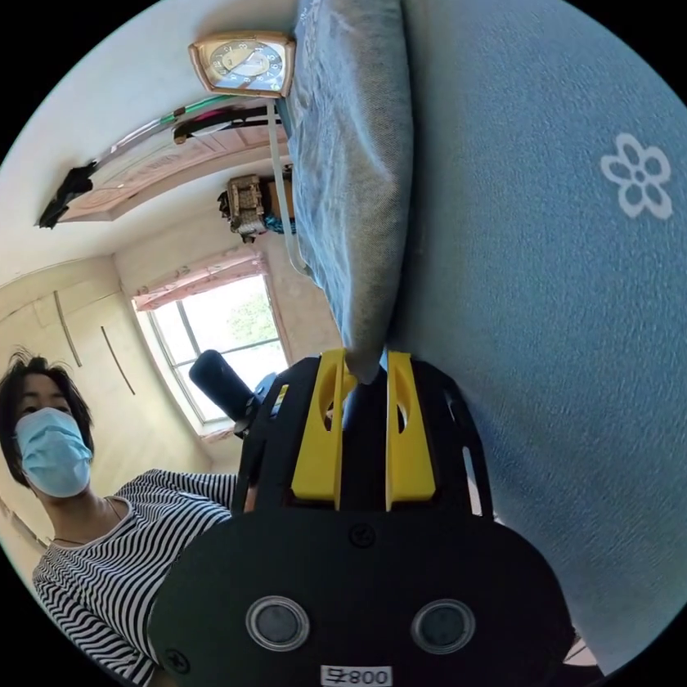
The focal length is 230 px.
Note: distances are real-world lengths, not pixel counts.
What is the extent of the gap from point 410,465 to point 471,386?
0.04 metres

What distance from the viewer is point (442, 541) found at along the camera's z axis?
38 mm

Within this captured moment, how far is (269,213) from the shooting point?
2.14m

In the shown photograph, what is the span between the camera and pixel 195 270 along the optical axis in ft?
9.32

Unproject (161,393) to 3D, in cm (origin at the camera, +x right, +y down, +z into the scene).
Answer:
(-323.0, 81.6, 328.7)

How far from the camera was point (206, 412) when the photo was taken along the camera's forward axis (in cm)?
401.9

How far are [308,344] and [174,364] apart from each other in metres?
2.49

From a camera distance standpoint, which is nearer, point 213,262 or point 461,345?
point 461,345

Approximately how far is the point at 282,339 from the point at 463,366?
3.64m

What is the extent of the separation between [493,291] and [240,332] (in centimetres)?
396.0

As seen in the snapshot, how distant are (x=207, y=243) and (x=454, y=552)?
3630mm

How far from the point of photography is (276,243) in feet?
9.81

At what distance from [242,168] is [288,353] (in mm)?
2666

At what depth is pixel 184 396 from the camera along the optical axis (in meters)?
3.71

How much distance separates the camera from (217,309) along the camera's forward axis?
10.937 ft

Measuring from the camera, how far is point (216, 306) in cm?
330.2

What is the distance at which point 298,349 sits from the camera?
12.106 ft

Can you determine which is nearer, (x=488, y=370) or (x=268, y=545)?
(x=268, y=545)

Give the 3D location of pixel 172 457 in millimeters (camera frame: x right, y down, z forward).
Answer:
(-3032, 1893, 3064)

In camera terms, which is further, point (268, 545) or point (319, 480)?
point (319, 480)

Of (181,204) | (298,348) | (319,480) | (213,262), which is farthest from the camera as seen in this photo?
(298,348)

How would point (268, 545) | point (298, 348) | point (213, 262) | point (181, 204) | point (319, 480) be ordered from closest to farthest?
point (268, 545)
point (319, 480)
point (181, 204)
point (213, 262)
point (298, 348)

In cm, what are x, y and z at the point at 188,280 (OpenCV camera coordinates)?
(-224.8, -93.3, 286.5)
